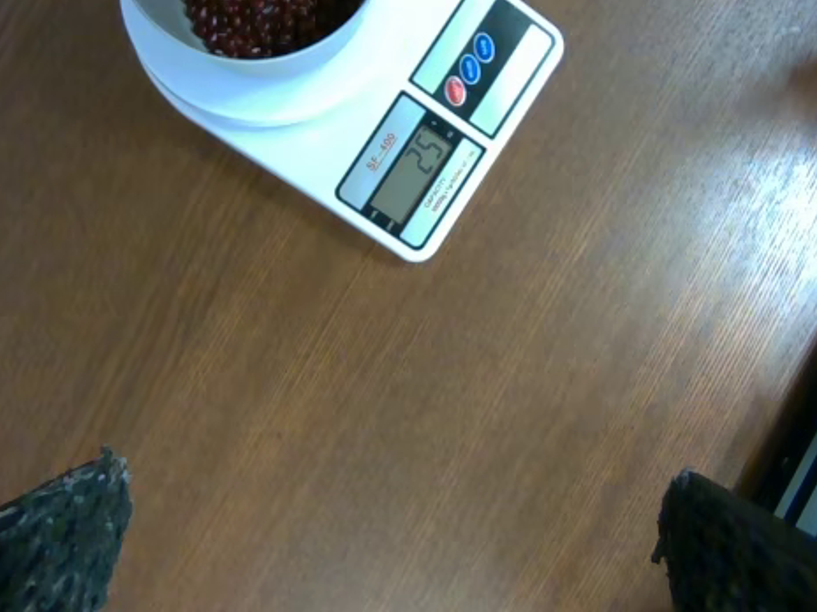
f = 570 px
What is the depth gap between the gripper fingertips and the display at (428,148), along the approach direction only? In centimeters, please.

24.1 centimeters more.

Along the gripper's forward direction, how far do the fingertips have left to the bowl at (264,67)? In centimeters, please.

Estimated 20.1 centimeters.

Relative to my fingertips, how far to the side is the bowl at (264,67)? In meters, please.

0.061 meters to the left to line up with the bowl at (264,67).

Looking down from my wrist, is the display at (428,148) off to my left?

No

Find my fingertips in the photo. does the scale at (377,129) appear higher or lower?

The scale at (377,129) is higher in the photo.

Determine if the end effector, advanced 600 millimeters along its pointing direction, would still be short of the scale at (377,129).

No

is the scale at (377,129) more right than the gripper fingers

No

